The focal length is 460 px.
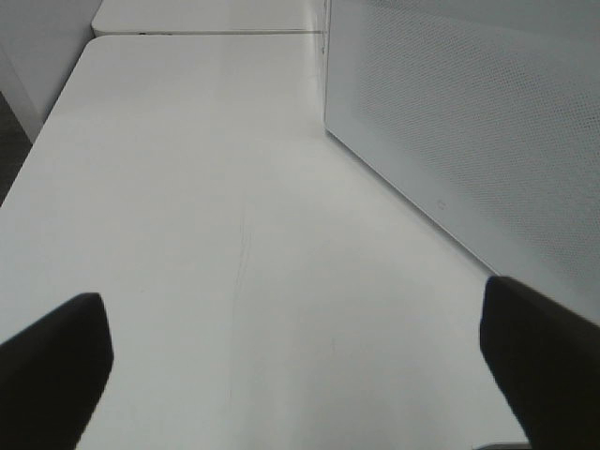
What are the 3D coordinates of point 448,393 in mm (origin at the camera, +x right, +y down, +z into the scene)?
(114, 143, 353)

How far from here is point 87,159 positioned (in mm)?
527

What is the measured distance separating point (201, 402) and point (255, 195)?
0.698 ft

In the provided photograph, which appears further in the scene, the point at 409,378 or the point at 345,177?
the point at 345,177

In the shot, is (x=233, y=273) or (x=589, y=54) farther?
(x=233, y=273)

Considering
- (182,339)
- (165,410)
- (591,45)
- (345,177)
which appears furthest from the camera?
(345,177)

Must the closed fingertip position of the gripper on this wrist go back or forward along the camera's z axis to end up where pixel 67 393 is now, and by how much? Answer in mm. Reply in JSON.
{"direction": "back", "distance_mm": 20}

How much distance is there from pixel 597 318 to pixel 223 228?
322mm

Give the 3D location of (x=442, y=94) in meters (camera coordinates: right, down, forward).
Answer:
(0.115, -0.089, 0.373)

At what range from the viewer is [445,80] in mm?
364

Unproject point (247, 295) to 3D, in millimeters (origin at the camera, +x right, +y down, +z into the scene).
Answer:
(-45, 81, 409)

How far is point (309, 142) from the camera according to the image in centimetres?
54.3

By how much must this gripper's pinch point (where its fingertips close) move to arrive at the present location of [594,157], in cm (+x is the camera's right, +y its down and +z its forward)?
(18.5, -6.1, 17.1)

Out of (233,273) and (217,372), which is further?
(233,273)

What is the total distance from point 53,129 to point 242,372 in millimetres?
389

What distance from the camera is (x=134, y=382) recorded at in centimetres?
36.0

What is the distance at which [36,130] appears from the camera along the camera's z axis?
1.960 feet

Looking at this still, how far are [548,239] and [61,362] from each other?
1.129 feet

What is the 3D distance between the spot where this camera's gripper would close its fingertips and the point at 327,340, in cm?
27.4

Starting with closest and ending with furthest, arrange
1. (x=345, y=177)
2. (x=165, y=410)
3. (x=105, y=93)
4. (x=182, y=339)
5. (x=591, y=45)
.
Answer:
(x=591, y=45)
(x=165, y=410)
(x=182, y=339)
(x=345, y=177)
(x=105, y=93)

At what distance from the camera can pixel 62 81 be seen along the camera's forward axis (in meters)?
0.632

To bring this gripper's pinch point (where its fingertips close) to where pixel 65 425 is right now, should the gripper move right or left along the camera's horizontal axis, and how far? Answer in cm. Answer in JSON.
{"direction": "left", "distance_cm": 5.0}

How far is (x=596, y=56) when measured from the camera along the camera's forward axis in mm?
265

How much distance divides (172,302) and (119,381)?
2.90 inches

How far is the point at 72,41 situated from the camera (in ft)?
2.168

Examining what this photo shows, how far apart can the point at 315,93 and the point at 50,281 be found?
14.83 inches

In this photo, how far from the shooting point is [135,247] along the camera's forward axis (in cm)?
44.5
